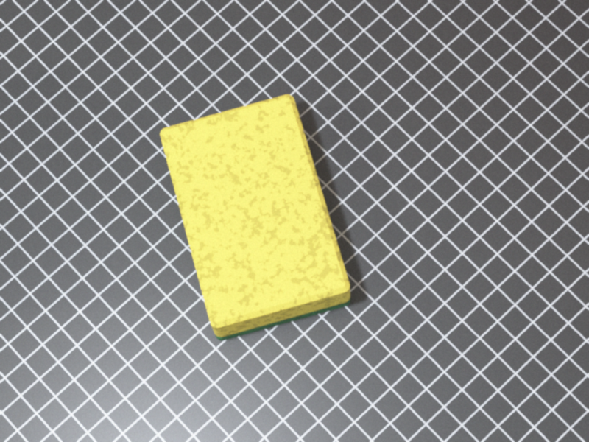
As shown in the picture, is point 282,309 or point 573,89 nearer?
point 282,309

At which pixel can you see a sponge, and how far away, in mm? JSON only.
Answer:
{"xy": [255, 217], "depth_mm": 666}

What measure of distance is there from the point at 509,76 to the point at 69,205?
0.214 metres

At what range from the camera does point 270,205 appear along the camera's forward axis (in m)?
0.668

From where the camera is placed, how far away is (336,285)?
0.655m

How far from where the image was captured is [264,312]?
654 mm

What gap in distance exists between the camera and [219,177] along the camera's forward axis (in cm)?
67.3

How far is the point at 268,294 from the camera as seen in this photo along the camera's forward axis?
656 millimetres

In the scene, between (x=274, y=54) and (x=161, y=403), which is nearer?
(x=161, y=403)

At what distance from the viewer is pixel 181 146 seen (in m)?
0.678

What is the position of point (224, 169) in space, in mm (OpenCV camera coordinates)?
(-31, -23, 674)

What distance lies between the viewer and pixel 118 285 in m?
0.688

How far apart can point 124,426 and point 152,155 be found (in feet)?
0.417

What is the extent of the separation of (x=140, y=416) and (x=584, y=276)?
0.679 ft

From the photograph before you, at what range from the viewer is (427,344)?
26.51 inches

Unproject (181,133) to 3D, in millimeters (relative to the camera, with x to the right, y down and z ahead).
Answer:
(-51, -39, 680)

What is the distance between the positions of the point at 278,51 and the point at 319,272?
12.2cm

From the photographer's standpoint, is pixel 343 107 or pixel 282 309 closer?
pixel 282 309
